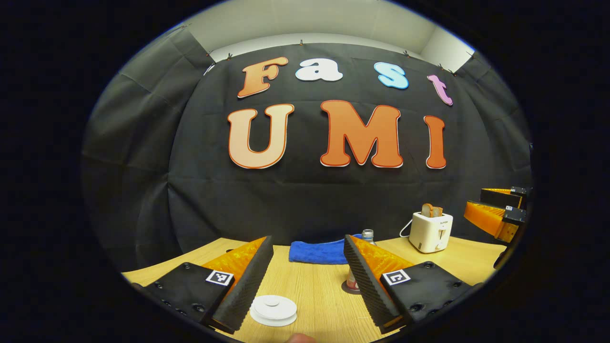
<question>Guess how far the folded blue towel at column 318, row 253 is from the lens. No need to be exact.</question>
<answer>Roughly 50 cm from the viewpoint.</answer>
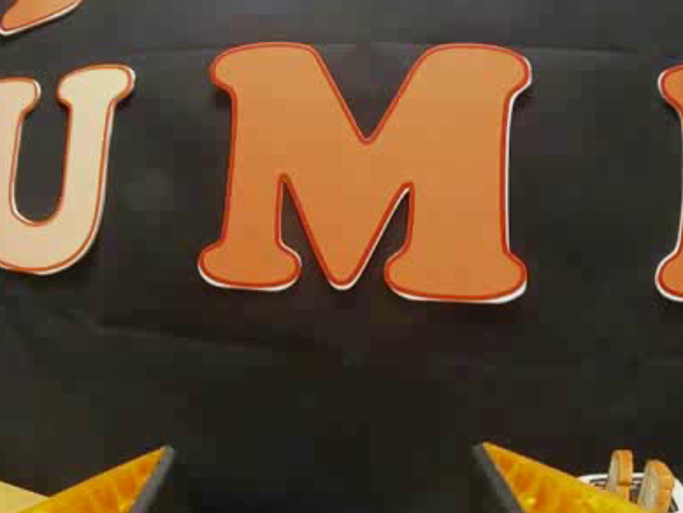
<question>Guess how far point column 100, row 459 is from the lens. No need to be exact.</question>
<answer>Roughly 63 cm from the viewpoint.</answer>
